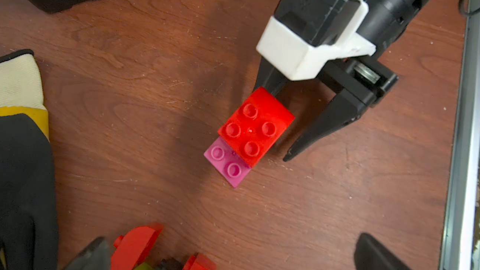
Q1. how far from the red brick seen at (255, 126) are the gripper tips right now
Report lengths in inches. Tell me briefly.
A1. 3.3in from the fingertips.

